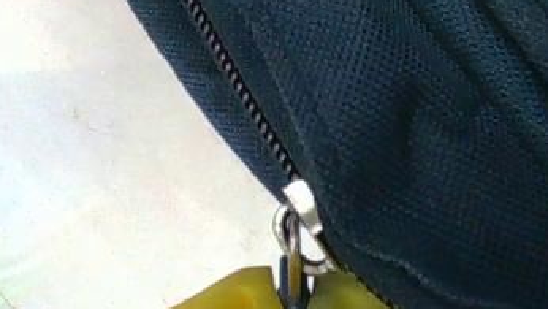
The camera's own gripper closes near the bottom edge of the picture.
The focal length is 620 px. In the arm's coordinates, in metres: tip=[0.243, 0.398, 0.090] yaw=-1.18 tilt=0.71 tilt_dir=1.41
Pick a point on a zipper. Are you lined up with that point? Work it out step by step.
Zipper: pixel (300, 195)
Where the gripper would land if lowered straight down: (472, 195)
Gap right in the picture ≈ 0.007 m (as if seen from straight overhead; perspective puts the point's pixel left of the landing spot)
Gap up in the picture ≈ 0.021 m
Picture right, in the arm's axes = (cos(yaw), sin(yaw)) = (cos(-1.18), sin(-1.18)) = (0.381, -0.925)
Picture up, in the arm's axes = (-sin(yaw), cos(yaw)) = (0.925, 0.381)
Move = gap right · picture right + gap up · picture up = 0.007 · (0.381, -0.925) + 0.021 · (0.925, 0.381) = (0.022, 0.002) m
Goal = tip + move = (0.243, 0.398) + (0.022, 0.002) = (0.265, 0.400) m
Length of the move = √(0.022² + 0.002²) = 0.022 m
Lined up (within 0.02 m)? 0.022 ≥ 0.02, so no
